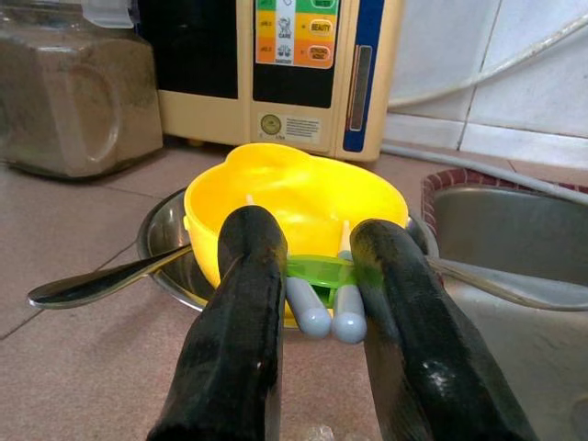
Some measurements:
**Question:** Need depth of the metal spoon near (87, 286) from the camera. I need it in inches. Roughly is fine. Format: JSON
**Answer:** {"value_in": 6}

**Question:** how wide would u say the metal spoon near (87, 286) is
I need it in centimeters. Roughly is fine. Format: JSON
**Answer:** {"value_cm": 1}

